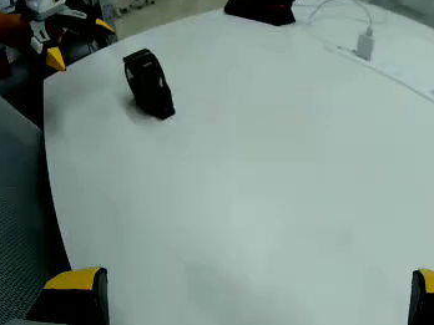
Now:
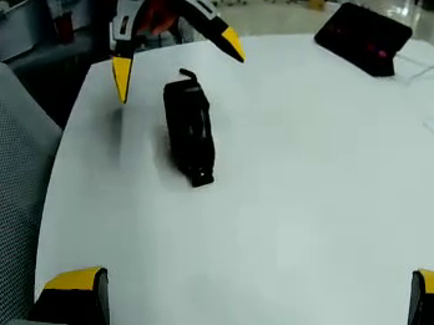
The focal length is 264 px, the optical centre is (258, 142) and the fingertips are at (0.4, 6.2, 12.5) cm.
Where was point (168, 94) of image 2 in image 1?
[128, 63]
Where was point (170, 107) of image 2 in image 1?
[132, 71]
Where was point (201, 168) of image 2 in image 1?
[164, 106]
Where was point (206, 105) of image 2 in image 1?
[158, 63]
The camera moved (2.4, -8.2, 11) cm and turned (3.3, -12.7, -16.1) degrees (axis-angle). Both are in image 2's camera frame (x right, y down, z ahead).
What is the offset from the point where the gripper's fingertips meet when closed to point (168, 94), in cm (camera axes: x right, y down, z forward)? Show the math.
In image 1: (128, 63)
Lens distortion: too large to triangulate
Estimated depth: about 27.5 cm
Right of the camera: about -9.8 cm
Down from the camera: about -5.3 cm
From the fingertips = (right, down, depth) - fingertips = (-9.8, -5.3, 27.5) - (0.4, 6.2, 12.5) = (-10.2, -11.5, 15.0) cm
Between the fingers? no
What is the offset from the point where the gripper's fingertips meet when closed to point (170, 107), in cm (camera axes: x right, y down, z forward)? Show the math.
In image 1: (132, 71)
Lens distortion: too large to triangulate
Estimated depth: about 27.1 cm
Right of the camera: about -9.5 cm
Down from the camera: about -3.7 cm
From the fingertips = (right, down, depth) - fingertips = (-9.5, -3.7, 27.1) - (0.4, 6.2, 12.5) = (-9.9, -9.9, 14.6) cm
Between the fingers? no
